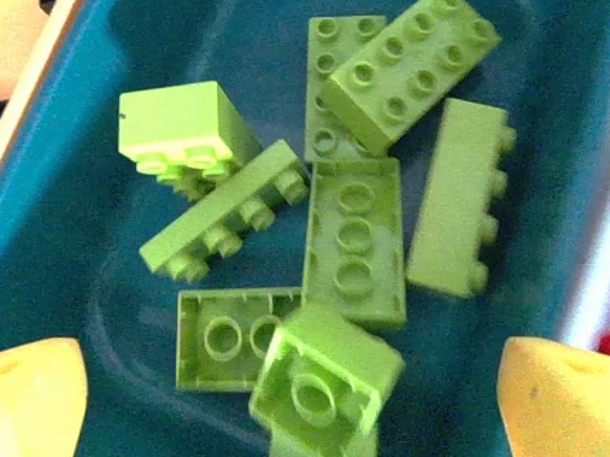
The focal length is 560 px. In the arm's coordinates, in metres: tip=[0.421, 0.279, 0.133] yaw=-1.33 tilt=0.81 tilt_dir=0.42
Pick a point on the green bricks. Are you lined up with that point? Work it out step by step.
Green bricks: at (353, 237)
Where the gripper would land if it went straight down: (330, 363)
Error right in the image ≈ 0.005 m
Error up in the image ≈ 0.040 m
Image right, in the arm's axes = (cos(yaw), sin(yaw)) = (cos(-1.33), sin(-1.33)) = (0.238, -0.971)
Image up, in the arm's axes = (-sin(yaw), cos(yaw)) = (0.971, 0.238)
Move = error right × image right + error up × image up = 0.005 × (0.238, -0.971) + 0.040 × (0.971, 0.238) = (0.040, 0.005) m
Target = tip + move = (0.421, 0.279) + (0.040, 0.005) = (0.461, 0.284) m
Distance to move = √(0.040² + 0.005²) = 0.040 m
Lined up (within 0.02 m)? 0.040 ≥ 0.02, so no
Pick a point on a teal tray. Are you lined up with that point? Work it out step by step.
Teal tray: at (47, 237)
Where the gripper would land if it went straight down: (330, 363)
Error right in the image ≈ -0.099 m
Error up in the image ≈ 0.040 m
Image right, in the arm's axes = (cos(yaw), sin(yaw)) = (cos(-1.33), sin(-1.33)) = (0.238, -0.971)
Image up, in the arm's axes = (-sin(yaw), cos(yaw)) = (0.971, 0.238)
Move = error right × image right + error up × image up = -0.099 × (0.238, -0.971) + 0.040 × (0.971, 0.238) = (0.015, 0.106) m
Target = tip + move = (0.421, 0.279) + (0.015, 0.106) = (0.436, 0.385) m
Distance to move = √(0.015² + 0.106²) = 0.107 m
Lined up (within 0.02 m)? 0.107 ≥ 0.02, so no
